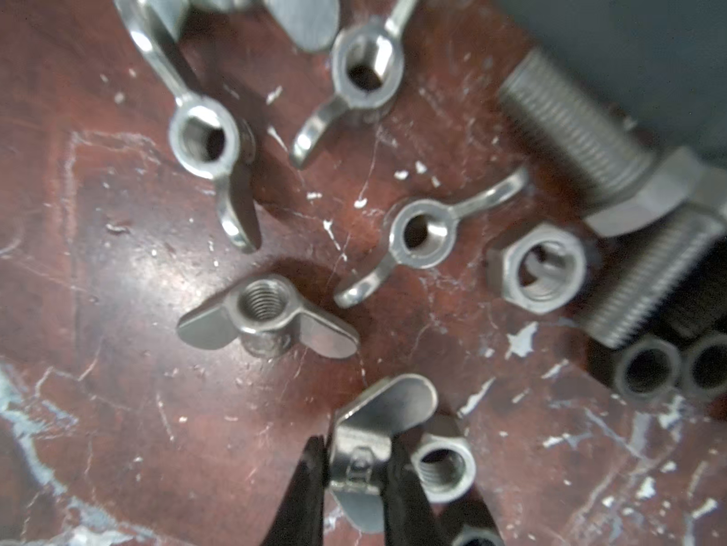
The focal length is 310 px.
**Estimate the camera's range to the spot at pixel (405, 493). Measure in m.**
0.068 m

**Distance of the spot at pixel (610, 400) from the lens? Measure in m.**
0.116 m

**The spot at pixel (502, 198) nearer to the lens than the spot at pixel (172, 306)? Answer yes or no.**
yes

